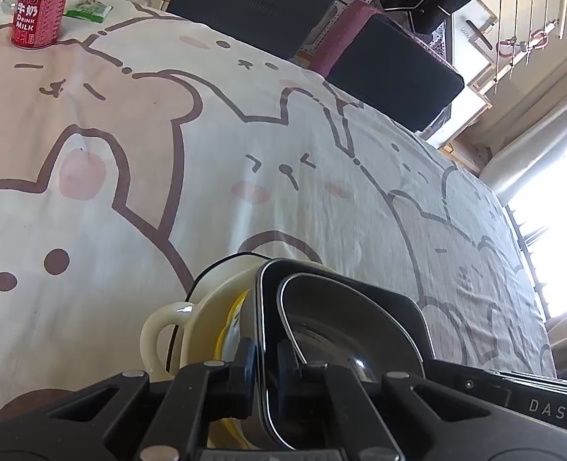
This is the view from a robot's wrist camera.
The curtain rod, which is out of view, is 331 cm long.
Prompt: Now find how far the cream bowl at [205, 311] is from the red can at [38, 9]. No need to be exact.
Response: Around 40 cm.

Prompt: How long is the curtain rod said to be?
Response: The curtain rod is said to be 331 cm long.

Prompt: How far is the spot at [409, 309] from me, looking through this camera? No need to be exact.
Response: Around 23 cm.

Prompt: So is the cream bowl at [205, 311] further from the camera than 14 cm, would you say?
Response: Yes.

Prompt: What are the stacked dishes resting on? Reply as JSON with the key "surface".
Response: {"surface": "patterned cloth"}

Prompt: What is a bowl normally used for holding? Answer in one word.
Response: Food

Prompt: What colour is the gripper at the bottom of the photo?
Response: Black

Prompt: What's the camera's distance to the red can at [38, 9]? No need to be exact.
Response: Around 31 cm.

